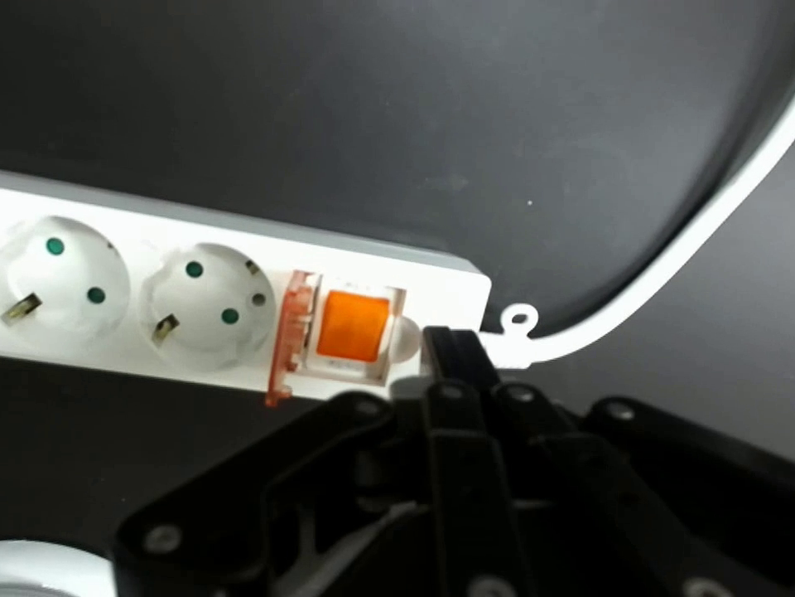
Query: Which way would a fan aimed from the white plug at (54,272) at the orange switch push the air, right or left as seen by the camera?
A: right B: left
Result: A
Query: If the orange switch were knocked directly away from the white plug, would it slide toward the right or left edge of the picture?
A: left B: right
Result: B
